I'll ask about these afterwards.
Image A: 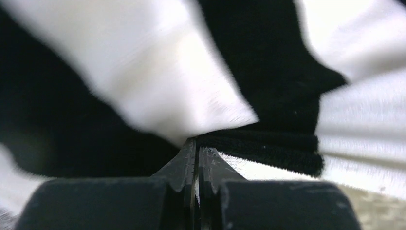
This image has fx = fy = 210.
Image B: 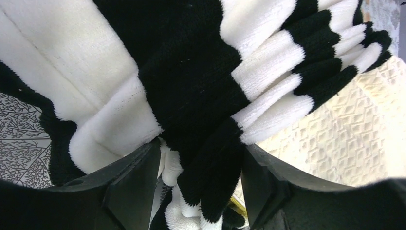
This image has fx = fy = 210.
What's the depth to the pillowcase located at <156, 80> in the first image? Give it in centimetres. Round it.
It's roughly 13 cm from the lens.
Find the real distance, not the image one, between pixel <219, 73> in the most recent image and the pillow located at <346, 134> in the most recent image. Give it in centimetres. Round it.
19 cm
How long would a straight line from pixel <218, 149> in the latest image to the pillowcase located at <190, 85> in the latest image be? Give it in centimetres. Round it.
Roughly 4 cm.
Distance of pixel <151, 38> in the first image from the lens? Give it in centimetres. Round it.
It's 13 cm away.
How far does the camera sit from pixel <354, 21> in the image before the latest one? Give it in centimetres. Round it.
Roughly 14 cm.
